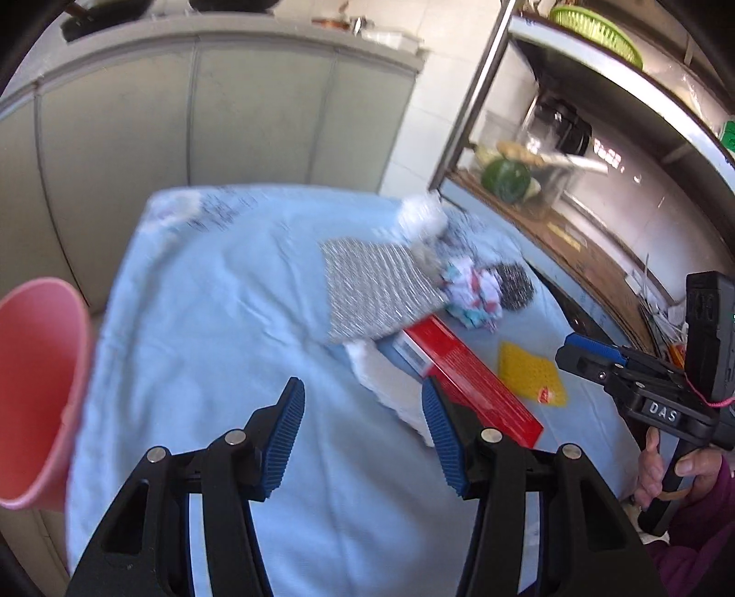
### For the light blue cloth near <220, 330> and the yellow sponge near <533, 374>, whose distance to the camera is larger?
yellow sponge

### If I'm looking through this camera, how far away is the crumpled patterned wrapper near <473, 294>, in meters?
0.244

### Say which is nearer to the lens: the red box near <468, 372> or the tied white plastic bag near <422, 216>.
red box

